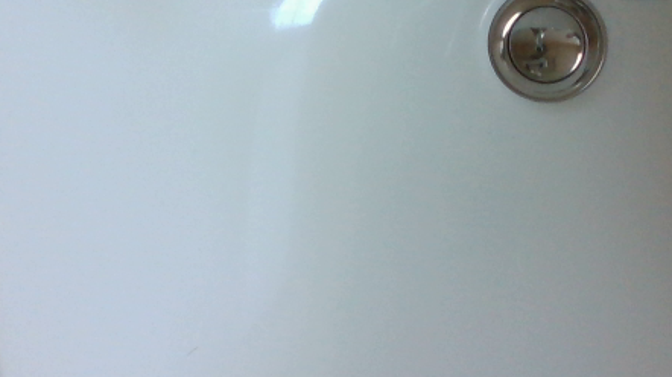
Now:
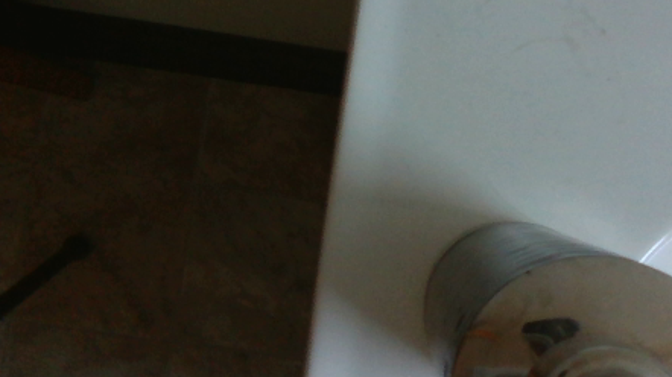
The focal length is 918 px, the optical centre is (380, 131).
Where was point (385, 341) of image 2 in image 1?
out of view
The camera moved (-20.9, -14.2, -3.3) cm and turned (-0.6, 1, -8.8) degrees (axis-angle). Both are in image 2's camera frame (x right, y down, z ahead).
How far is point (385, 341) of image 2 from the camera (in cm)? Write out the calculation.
Match in image 1: out of view, so can't triangulate
Depth ≈ 32.5 cm
